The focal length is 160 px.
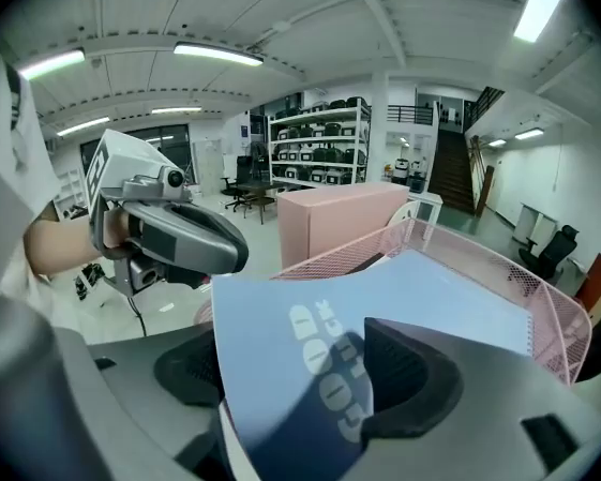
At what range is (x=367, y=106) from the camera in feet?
7.14

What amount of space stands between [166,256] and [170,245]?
1.0 centimetres

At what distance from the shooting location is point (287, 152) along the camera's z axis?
137.97 inches

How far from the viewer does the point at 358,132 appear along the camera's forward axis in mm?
2150

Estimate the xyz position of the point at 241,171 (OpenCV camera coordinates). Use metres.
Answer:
(-1.727, -2.011, 4.382)

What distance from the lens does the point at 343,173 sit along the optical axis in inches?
104.59

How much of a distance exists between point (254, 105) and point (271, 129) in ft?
5.70

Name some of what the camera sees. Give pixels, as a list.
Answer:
- notebook (389,301)

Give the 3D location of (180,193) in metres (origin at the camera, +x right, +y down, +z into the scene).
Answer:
(-0.144, -0.057, 0.165)

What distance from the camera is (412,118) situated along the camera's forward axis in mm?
5101

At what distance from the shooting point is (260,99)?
3.58 metres

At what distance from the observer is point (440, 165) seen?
3500 mm

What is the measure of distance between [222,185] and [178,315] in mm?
5425

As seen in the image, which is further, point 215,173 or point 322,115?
point 215,173

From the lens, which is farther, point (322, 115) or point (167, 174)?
point (322, 115)

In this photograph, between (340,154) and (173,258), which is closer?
(173,258)

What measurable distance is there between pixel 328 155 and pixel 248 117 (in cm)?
529.1

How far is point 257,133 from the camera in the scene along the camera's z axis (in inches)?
245.86
